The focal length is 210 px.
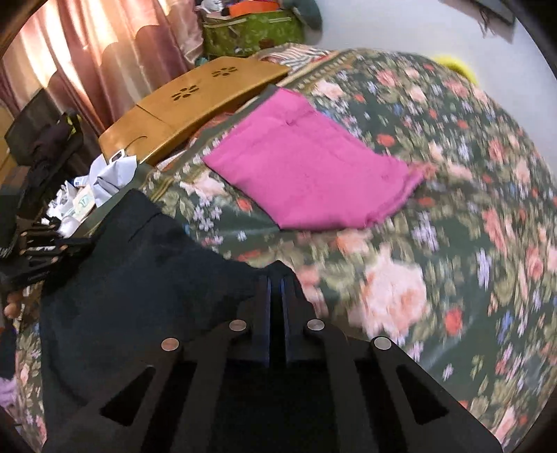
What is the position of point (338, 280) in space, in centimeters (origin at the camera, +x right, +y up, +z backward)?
(4.3, -3.2, -13.5)

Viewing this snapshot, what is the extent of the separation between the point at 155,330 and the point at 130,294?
0.043 m

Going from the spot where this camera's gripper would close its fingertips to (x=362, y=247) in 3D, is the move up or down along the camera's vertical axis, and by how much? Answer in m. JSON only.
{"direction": "up", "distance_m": 0.026}

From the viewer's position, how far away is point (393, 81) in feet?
0.957

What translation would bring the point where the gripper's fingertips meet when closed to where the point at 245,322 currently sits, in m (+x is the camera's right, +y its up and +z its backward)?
(-0.012, 0.001, 0.050)

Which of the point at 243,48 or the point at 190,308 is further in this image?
the point at 243,48

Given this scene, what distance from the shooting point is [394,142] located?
274 millimetres

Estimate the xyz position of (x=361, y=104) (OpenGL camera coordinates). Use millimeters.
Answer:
(148, 214, -290)

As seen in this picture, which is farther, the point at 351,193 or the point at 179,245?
the point at 351,193

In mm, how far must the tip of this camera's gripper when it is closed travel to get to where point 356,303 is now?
53

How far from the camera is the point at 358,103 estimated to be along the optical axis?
290 mm

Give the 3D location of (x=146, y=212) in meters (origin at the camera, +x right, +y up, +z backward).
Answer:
(-0.132, 0.021, -0.195)

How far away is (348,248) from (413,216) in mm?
72

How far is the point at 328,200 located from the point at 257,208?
0.082 metres

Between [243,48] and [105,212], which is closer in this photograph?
[105,212]

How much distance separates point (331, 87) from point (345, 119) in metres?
0.084

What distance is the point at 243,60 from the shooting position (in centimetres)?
51.0

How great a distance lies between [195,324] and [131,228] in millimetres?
133

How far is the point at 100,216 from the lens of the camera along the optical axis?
0.759ft

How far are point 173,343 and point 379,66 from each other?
52.7 centimetres

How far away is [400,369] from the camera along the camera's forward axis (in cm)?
5.1

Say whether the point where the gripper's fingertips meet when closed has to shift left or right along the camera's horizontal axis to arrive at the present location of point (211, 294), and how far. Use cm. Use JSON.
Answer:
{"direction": "left", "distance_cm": 3.8}

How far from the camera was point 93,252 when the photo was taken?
6.70 inches

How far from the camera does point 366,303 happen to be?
0.397ft

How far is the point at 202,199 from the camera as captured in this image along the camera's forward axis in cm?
23.5

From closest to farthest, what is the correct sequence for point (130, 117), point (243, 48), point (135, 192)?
point (135, 192) < point (130, 117) < point (243, 48)

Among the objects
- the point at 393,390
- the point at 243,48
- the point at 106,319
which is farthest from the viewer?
the point at 243,48
